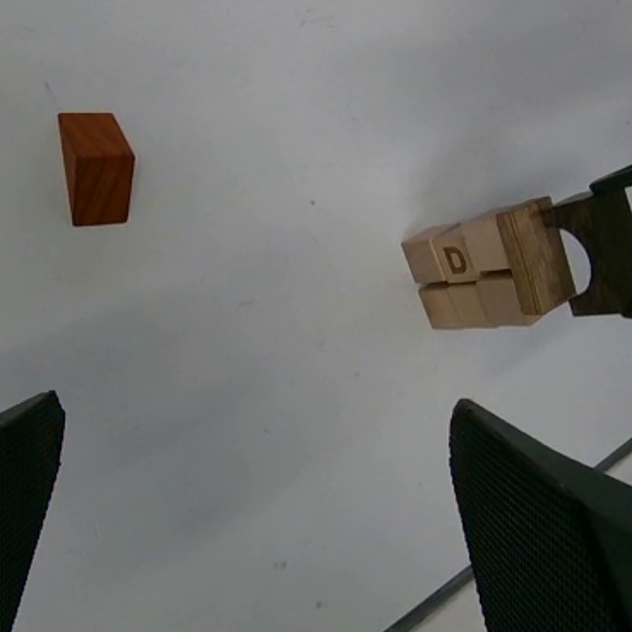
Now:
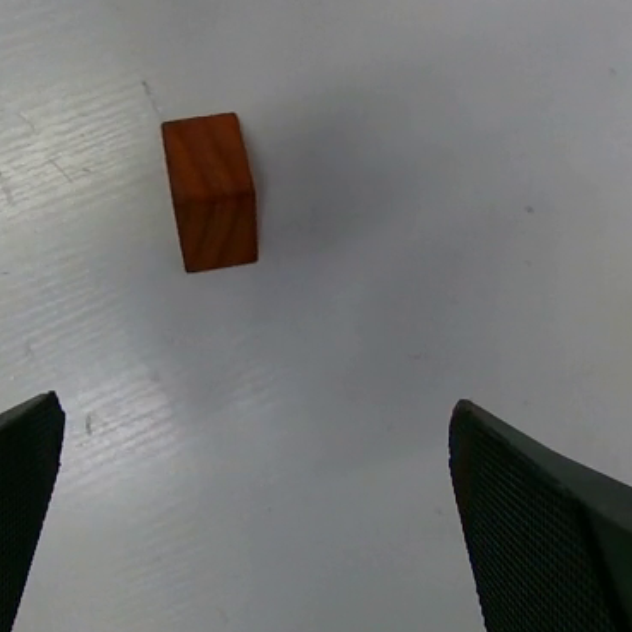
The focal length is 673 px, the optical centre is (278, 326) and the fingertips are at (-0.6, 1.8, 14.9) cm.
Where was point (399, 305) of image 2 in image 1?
[230, 265]
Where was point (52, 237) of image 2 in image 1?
out of view
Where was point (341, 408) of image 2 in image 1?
[190, 342]
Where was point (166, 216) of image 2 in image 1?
[58, 185]
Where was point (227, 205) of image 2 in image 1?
[113, 165]
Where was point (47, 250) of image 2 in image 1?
out of view
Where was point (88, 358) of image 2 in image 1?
out of view
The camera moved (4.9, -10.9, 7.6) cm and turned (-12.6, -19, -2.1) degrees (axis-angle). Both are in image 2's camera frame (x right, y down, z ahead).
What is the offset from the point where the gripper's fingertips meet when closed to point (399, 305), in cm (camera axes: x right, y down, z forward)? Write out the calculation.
In image 1: (230, 265)
Lens distortion: small
Corrected for the turn = (230, 265) rotated by (12.6, 19, 2.1) degrees = (467, 106)
Parallax in y = 106 - 305 = -199 px
Pixels from centre = 106 - 326 = -220 px
Depth = (focal length · move down - pixels from centre · move ahead) / parallax = (673 · (-10.9) - (-220) · 7.6) / (-199) = (-7335.7 - (-1672)) / (-199) = -5663.7 / (-199) = 28.5 cm
Right of the camera = (x - centre x) · depth / focal length = (399 - 278) · 28.5 / 673 = 5.1 cm
Down from the camera = (y - centre y) · depth / focal length = (305 - 326) · 28.5 / 673 = -0.9 cm
Offset = (right, down, depth) - fingertips = (5.1, -0.9, 28.5) - (-0.6, 1.8, 14.9) = (5.7, -2.7, 13.6) cm
Between the fingers? no
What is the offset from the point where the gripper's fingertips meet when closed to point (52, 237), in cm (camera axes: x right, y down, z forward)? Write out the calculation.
In image 1: out of view, so can't triangulate
Depth by eye ≈ 25.9 cm
Right of the camera = (x - centre x) · depth / focal length = (52 - 278) · 25.9 / 673 = -8.7 cm
Down from the camera = (y - centre y) · depth / focal length = (237 - 326) · 25.9 / 673 = -3.4 cm
Offset = (right, down, depth) - fingertips = (-8.7, -3.4, 25.9) - (-0.6, 1.8, 14.9) = (-8.1, -5.2, 11.0) cm
Between the fingers? no
